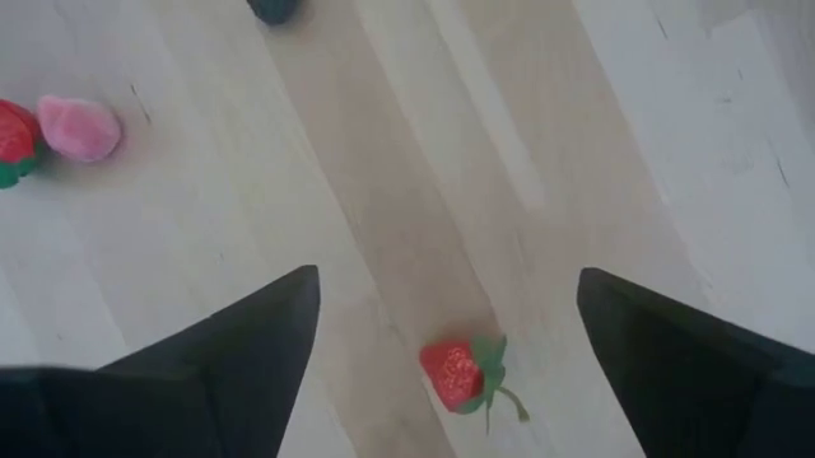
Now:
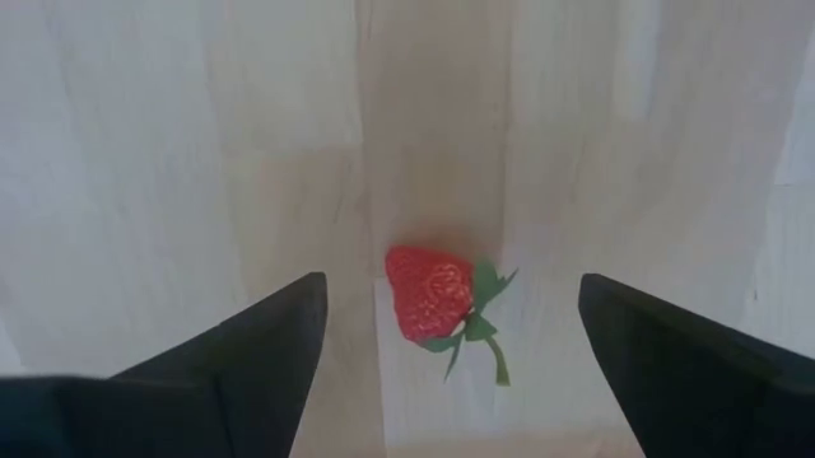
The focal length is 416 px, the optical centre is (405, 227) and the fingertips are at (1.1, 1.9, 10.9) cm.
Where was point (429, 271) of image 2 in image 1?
[445, 357]
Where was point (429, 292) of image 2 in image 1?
[447, 372]
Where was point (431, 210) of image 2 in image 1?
[437, 315]
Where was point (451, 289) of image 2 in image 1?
[460, 364]
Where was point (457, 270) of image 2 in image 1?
[461, 350]
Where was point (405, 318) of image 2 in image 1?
[442, 396]
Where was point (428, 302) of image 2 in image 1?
[449, 378]
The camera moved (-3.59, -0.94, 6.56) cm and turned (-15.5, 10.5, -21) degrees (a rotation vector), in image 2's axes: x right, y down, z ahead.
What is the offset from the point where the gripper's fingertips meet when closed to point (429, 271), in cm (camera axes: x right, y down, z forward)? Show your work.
Same point in image 1: (445, 357)
Lens distortion: small
With the camera's turn undone = (445, 357) rotated by (15.5, -10.5, 21) degrees = (342, 235)
Disparity in x = 342 - 429 = -87 px
Pixels from centre = 342 - 405 = -63 px
Depth = (focal length × move right - pixels from centre × move ahead) / disparity = (416 × (-3.59) - (-63) × 6.56) / (-87) = (-1493.44 - (-413.28)) / (-87) = -1080.16 / (-87) = 12.4 cm
Right of the camera = (x - centre x) × depth / focal length = (429 - 405) × 12.4 / 416 = 0.7 cm
Down from the camera = (y - centre y) × depth / focal length = (271 - 227) × 12.4 / 416 = 1.3 cm
Offset = (right, down, depth) - fingertips = (0.7, 1.3, 12.4) - (1.1, 1.9, 10.9) = (-0.4, -0.6, 1.5) cm
Would the fingertips close on that exact spot? no
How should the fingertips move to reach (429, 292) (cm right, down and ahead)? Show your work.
Same point in image 1: (447, 372)
Lens distortion: small
With the camera's turn undone = (447, 372) rotated by (15.5, -10.5, 21) degrees = (339, 248)
Disparity in x = 339 - 429 = -90 px
Pixels from centre = 339 - 405 = -66 px
Depth = (focal length × move right - pixels from centre × move ahead) / disparity = (416 × (-3.59) - (-66) × 6.56) / (-90) = (-1493.44 - (-432.96)) / (-90) = -1060.48 / (-90) = 11.8 cm
Right of the camera = (x - centre x) × depth / focal length = (429 - 405) × 11.8 / 416 = 0.7 cm
Down from the camera = (y - centre y) × depth / focal length = (292 - 227) × 11.8 / 416 = 1.8 cm
Offset = (right, down, depth) - fingertips = (0.7, 1.8, 11.8) - (1.1, 1.9, 10.9) = (-0.4, -0.1, 0.9) cm
Would the fingertips close on that exact spot? maybe
